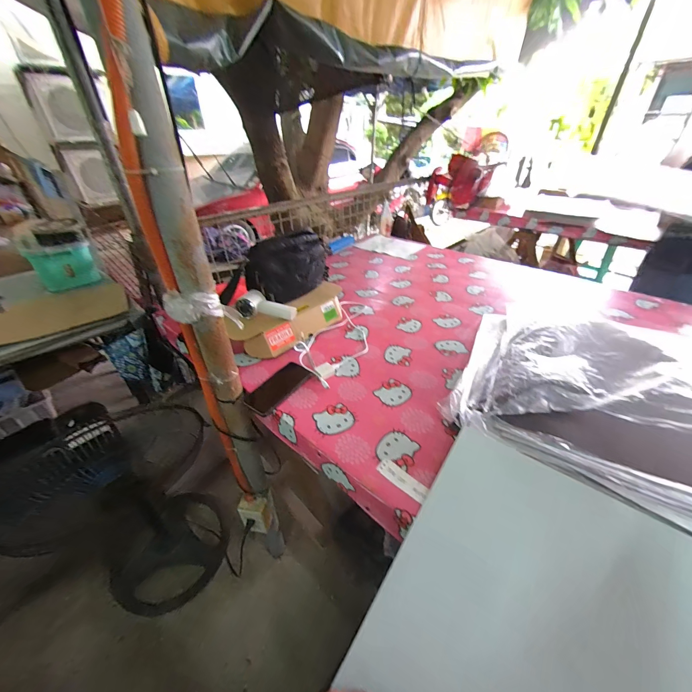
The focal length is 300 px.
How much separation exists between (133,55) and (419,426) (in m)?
0.690

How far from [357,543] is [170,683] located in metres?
0.686

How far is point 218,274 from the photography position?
1176mm

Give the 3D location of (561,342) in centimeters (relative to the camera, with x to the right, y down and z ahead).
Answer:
(51.5, -0.8, 72.0)

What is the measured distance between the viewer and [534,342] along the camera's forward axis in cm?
72.9

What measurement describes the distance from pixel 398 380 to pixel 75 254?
1.600 metres

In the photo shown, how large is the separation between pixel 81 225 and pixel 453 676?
6.338 ft

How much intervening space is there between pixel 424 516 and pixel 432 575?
73 mm

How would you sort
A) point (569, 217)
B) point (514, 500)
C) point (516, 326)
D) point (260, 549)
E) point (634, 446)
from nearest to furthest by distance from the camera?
point (514, 500), point (634, 446), point (516, 326), point (260, 549), point (569, 217)

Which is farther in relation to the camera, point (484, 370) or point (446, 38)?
point (446, 38)

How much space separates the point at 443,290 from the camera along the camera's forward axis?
3.682 feet

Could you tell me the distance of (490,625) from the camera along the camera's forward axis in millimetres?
385

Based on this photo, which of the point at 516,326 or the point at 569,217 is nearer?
the point at 516,326

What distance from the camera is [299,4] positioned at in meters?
1.284

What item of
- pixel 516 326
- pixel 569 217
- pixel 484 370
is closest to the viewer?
pixel 484 370

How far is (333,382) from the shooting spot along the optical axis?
722mm

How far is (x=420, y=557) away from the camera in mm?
444

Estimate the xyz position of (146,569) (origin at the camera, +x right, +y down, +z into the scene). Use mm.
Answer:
(-715, 804, 1085)

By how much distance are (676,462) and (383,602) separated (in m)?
0.507

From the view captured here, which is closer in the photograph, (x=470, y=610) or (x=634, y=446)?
(x=470, y=610)

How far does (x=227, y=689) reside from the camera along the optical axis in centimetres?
90.5

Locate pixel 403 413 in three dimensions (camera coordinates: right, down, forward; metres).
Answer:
(0.122, 0.145, 0.647)

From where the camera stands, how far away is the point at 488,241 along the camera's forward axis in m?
2.097
